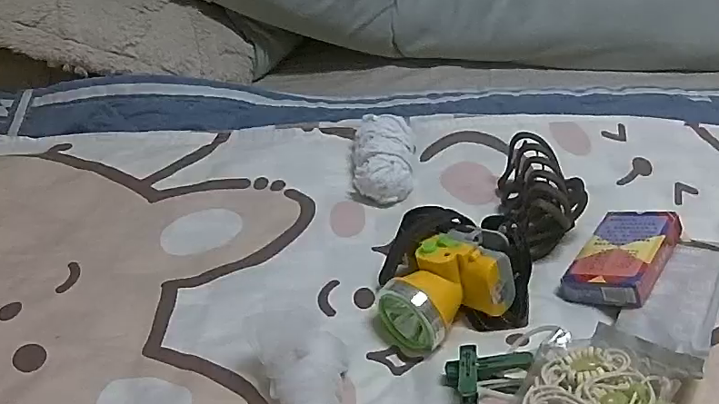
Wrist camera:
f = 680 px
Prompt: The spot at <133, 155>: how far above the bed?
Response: 2 centimetres.

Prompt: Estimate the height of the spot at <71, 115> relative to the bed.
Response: 4 centimetres.

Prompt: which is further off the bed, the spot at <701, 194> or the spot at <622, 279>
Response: The spot at <622, 279>.

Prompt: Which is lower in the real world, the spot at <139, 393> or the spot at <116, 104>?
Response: The spot at <139, 393>.

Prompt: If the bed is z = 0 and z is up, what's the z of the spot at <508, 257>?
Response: 3 centimetres.

